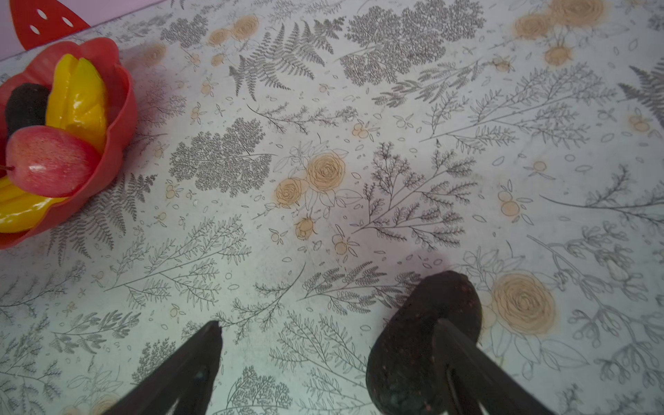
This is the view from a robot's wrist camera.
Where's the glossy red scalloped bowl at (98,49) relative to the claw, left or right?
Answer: left
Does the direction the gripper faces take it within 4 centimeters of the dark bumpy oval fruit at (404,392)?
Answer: no
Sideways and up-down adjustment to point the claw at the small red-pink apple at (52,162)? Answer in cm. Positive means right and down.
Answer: -24.4, -2.3
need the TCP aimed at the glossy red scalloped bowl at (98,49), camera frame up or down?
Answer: up
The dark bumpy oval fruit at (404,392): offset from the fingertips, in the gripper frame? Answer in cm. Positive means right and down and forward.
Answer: 4.4, 6.1, 0.9
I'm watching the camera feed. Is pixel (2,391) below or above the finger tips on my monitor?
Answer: below
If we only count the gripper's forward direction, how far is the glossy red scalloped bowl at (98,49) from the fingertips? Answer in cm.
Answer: 28.2
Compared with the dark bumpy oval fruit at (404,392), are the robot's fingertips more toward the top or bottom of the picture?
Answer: top
